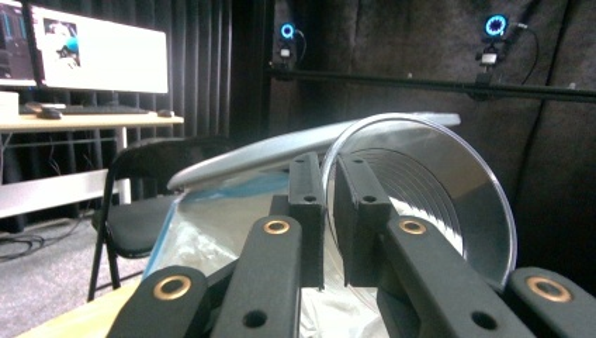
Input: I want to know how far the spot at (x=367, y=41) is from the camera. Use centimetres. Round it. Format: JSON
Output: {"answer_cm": 135}
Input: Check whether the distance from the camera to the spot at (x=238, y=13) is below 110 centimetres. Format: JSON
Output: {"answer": false}
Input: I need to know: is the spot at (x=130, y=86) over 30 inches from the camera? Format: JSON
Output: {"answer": true}
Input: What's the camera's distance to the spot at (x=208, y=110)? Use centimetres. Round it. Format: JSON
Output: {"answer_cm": 229}
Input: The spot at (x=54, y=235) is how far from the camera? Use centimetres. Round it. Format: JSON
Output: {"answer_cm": 167}
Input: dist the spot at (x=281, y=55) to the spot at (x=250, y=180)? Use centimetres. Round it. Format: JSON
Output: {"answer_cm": 131}
